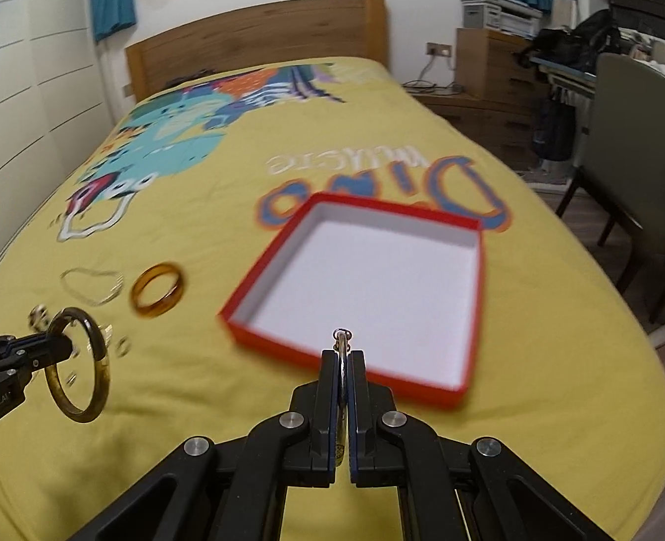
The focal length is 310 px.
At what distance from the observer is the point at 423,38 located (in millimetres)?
1386

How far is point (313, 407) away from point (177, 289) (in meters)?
0.284

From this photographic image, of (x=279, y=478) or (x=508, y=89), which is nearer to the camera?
(x=279, y=478)

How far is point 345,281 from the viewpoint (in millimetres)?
309

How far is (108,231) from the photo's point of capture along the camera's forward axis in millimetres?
432

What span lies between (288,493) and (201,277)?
24.6cm

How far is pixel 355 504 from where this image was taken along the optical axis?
0.514 ft

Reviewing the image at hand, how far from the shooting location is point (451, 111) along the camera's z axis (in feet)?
4.509

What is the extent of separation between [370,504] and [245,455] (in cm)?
15.1

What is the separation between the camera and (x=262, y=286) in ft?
0.972

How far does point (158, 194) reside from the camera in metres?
0.493

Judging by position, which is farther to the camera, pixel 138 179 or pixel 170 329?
pixel 138 179

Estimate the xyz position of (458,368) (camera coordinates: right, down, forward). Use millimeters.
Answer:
(103, 80, 224)

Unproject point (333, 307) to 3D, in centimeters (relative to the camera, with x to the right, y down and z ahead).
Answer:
(0.1, 3.5, 28.8)

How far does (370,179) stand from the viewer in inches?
17.42

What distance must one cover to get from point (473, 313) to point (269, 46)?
1.774 meters

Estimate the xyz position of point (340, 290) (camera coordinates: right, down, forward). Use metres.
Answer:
(0.008, 0.020, 0.302)

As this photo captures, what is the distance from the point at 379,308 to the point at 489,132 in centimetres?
163.2

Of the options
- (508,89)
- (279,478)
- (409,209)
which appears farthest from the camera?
(508,89)

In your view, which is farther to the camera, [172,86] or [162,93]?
[172,86]

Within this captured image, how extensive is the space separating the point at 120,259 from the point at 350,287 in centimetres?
33.8

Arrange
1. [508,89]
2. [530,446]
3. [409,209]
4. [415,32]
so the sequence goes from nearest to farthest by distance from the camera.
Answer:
[530,446]
[409,209]
[508,89]
[415,32]

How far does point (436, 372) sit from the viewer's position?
229mm
